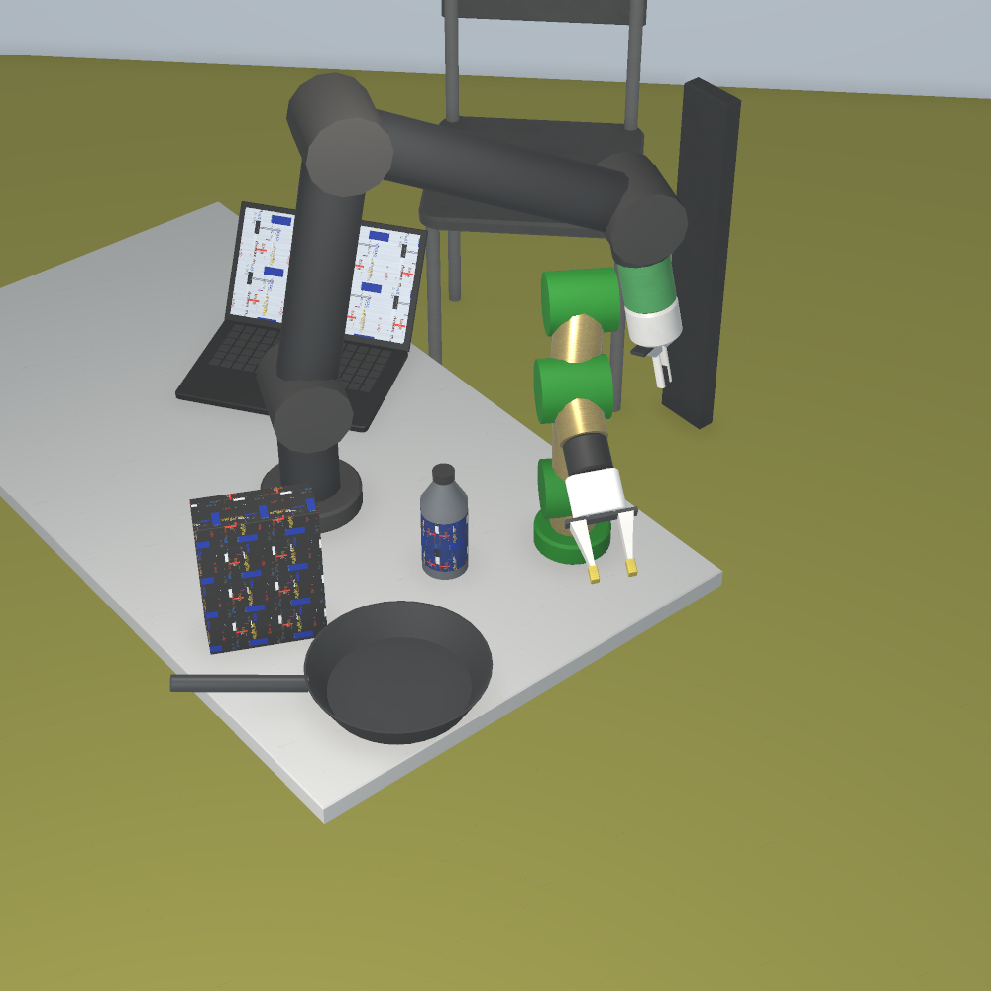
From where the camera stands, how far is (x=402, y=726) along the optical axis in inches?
97.85

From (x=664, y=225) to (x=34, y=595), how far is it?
1640 mm

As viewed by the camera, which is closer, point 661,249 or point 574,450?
point 574,450

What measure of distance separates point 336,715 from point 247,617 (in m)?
0.180

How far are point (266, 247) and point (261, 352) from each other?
0.576 feet

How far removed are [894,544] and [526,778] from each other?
948 millimetres

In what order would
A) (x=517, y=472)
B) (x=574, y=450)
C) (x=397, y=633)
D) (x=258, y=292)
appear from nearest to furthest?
(x=574, y=450), (x=397, y=633), (x=517, y=472), (x=258, y=292)

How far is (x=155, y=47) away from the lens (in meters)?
5.365

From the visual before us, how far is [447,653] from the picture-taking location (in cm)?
258.6

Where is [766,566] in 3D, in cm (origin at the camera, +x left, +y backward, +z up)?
(-52.3, -381.4, -13.7)

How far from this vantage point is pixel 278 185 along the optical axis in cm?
489.3

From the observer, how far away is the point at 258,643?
2595 millimetres

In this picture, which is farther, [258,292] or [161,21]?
[161,21]

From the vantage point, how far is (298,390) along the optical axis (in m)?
2.624

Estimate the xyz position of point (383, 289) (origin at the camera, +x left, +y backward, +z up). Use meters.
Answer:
(0.176, -3.094, 0.322)

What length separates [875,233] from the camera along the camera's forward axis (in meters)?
4.732

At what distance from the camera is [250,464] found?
2.894 meters
